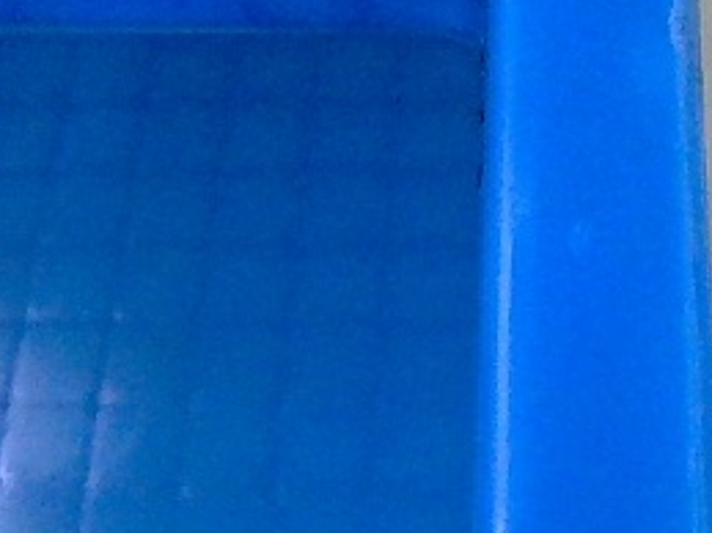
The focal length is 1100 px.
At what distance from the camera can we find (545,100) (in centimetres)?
9.0

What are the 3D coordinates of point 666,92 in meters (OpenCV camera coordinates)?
(0.025, -0.014, 0.088)

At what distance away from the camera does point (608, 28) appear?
0.302 feet

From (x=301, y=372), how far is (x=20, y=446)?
0.065 meters

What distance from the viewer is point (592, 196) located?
0.277 feet

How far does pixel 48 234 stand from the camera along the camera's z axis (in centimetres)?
27.9

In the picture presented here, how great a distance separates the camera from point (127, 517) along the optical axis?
23.9 centimetres

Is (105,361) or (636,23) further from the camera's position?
(105,361)

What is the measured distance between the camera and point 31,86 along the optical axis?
300 mm

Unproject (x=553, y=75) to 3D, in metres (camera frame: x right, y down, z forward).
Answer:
(0.016, -0.015, 0.091)

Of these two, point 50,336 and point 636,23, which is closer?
point 636,23

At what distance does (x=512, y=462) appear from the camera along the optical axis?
0.075m

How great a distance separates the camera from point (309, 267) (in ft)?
0.861

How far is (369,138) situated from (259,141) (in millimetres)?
28

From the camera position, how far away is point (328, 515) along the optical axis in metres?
0.231

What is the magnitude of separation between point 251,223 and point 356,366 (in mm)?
47

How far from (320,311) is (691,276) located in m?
0.180

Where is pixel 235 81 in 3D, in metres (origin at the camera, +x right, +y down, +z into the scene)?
(-0.030, -0.046, 0.291)

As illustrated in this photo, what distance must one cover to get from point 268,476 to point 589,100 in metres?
0.165

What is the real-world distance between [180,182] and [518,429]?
0.213 meters
